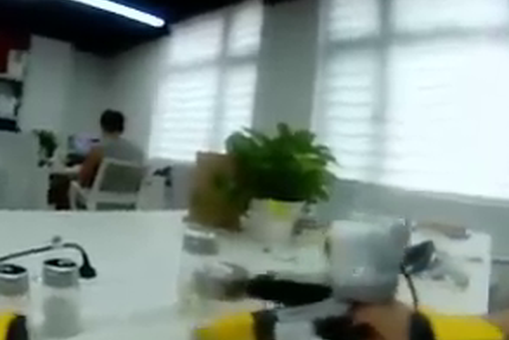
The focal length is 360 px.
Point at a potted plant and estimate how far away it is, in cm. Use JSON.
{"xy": [283, 176], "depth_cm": 108.0}
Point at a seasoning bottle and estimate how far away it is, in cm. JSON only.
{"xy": [59, 271], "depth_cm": 37.1}
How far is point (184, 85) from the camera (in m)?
4.242
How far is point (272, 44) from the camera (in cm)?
331.8
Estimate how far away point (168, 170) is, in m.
4.075
